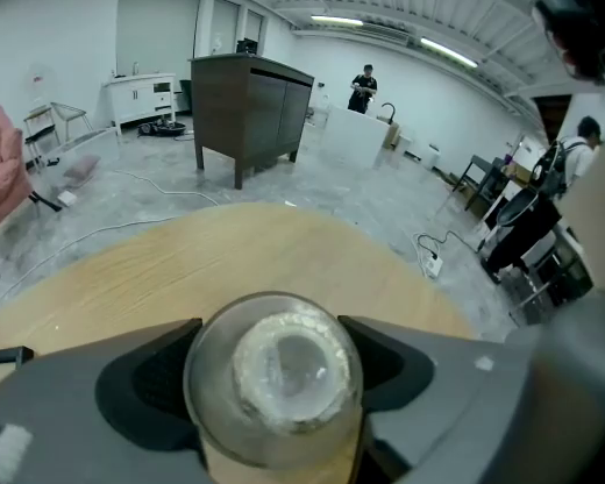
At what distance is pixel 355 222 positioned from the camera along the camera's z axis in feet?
3.754

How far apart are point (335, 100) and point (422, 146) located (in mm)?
2805

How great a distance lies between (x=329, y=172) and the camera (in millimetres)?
1659

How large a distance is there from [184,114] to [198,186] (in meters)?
3.101

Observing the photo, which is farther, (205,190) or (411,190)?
(411,190)

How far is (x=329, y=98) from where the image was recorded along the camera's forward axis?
4.379 metres

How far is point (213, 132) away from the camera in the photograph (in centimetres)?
88.1

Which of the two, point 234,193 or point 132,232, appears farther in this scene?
point 234,193

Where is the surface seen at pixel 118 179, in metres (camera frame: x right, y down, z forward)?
(-1.321, -0.461, 0.819)

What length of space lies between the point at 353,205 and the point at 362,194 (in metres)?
0.266

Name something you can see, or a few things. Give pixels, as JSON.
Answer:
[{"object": "clear glass container", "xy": [276, 391]}]

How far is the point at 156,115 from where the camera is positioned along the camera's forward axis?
6.082ft

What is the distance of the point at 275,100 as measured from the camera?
88.4 cm

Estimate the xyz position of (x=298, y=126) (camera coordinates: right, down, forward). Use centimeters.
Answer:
(-1.0, -96.5, 130.9)

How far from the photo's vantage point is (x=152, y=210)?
2.435ft

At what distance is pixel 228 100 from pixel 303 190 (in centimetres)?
76.1

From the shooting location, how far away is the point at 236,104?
2.371ft

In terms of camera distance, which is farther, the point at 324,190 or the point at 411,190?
the point at 411,190
